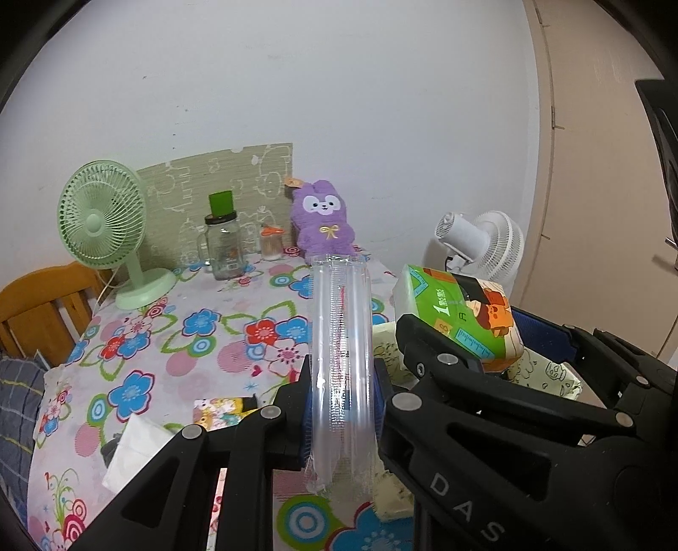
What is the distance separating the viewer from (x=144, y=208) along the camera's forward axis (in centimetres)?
35.6

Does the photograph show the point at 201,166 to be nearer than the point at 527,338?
No

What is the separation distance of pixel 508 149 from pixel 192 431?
3.955 feet

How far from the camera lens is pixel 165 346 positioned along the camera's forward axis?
0.342 metres

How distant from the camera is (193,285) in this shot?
0.513 meters

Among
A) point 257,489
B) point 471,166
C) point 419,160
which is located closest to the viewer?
point 257,489

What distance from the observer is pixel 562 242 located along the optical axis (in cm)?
79.6

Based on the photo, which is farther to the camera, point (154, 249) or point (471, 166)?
point (471, 166)

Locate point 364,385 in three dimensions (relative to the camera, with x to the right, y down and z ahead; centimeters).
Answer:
(0.8, 3.3, 9.3)

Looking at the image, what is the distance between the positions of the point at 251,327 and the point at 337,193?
414mm

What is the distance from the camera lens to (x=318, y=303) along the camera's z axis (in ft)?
0.347

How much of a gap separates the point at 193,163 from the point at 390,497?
70.3 centimetres

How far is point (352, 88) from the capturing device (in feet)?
1.747

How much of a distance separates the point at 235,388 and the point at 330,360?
9.76 inches

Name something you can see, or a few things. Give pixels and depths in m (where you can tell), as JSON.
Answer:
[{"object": "clear plastic sleeve", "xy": [341, 360]}, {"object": "purple plush", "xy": [324, 225], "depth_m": 0.573}, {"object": "floral table", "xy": [170, 339], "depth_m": 0.359}, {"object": "green fan", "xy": [106, 229]}, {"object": "jar", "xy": [223, 250], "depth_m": 0.500}]

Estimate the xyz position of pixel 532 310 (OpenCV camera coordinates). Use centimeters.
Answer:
(92.7, 6.9, 102.0)

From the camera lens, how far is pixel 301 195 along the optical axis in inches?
23.30

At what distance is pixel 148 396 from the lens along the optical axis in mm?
257
